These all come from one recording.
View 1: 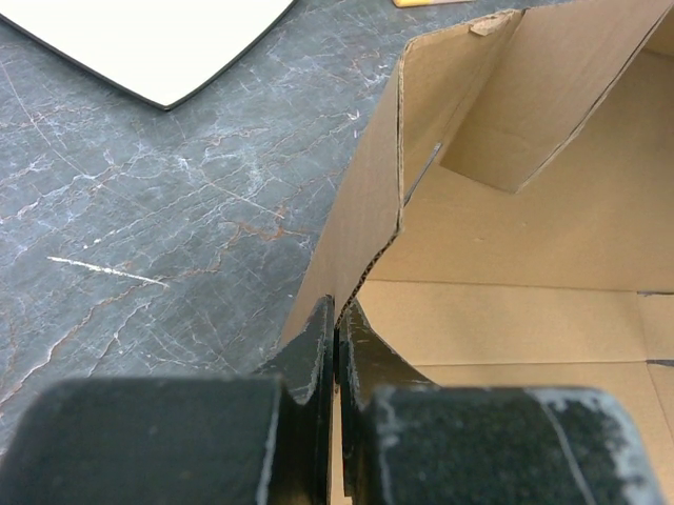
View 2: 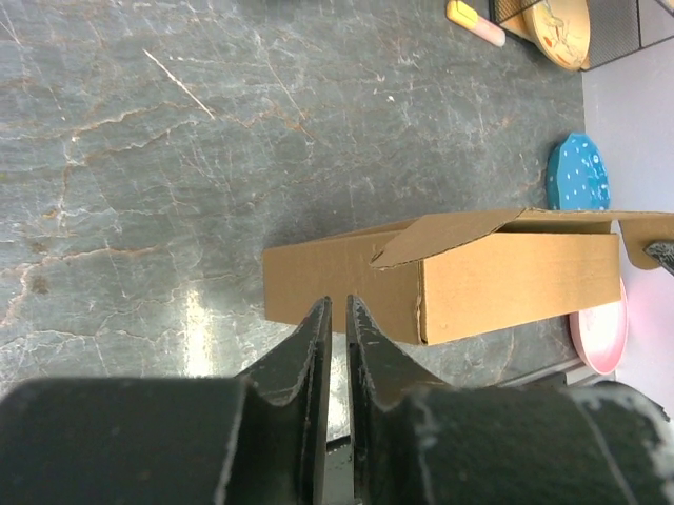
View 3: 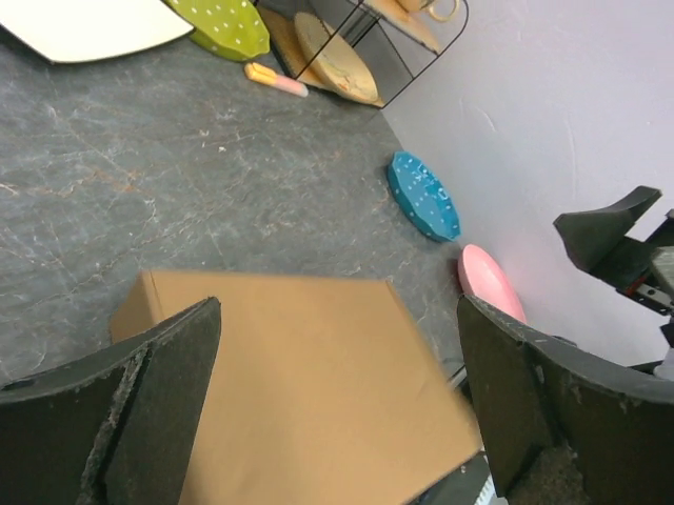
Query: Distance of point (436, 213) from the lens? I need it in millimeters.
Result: Depth: 792mm.
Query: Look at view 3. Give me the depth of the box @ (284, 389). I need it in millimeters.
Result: 263mm from the camera.
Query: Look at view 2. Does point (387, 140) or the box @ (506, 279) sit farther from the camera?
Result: I'd go with point (387, 140).
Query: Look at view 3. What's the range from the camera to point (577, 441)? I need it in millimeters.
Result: 74mm.
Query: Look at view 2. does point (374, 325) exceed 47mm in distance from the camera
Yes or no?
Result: yes
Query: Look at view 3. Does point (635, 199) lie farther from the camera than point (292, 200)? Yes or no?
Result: no
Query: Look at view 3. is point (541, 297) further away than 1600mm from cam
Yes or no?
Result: no
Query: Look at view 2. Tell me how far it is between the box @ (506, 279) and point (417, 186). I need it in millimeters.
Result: About 241mm.
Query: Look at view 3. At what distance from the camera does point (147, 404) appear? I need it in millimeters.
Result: About 94mm.
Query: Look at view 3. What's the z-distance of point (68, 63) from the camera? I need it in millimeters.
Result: Roughly 335mm from the viewpoint.
